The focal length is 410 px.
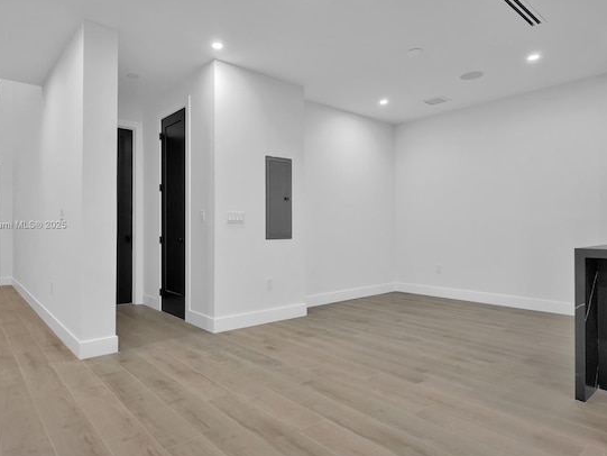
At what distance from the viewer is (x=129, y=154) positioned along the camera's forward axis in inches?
221

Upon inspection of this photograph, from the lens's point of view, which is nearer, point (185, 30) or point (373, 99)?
point (185, 30)

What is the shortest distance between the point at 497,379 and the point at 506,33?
2990mm

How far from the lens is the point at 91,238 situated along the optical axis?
3.32 metres

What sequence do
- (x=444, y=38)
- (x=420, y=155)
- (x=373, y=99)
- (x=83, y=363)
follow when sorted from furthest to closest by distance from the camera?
(x=420, y=155) → (x=373, y=99) → (x=444, y=38) → (x=83, y=363)

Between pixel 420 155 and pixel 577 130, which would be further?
pixel 420 155

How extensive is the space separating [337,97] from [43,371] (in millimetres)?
4540

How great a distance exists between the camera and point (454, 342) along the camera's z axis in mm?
3861

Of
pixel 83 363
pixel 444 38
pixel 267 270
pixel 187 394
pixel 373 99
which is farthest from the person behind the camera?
pixel 373 99

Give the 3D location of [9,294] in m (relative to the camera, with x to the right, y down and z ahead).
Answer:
(-4.80, 1.09, 6.37)

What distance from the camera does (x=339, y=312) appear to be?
5175 mm

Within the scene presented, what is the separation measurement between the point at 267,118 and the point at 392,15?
1754 millimetres

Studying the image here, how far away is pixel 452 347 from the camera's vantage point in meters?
3.67

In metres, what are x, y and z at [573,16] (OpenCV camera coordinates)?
(2.26, -1.77, 3.52)

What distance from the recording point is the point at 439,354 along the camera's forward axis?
3464 millimetres

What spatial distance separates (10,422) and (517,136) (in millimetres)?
6110

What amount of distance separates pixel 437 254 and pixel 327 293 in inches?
76.6

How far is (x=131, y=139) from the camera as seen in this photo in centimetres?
564

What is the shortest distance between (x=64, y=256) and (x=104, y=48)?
1905 mm

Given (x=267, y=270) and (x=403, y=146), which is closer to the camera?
(x=267, y=270)

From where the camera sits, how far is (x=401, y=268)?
6933 mm

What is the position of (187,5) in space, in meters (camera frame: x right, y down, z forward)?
(-0.91, -1.76, 3.14)

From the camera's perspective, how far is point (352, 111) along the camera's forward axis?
6.22m
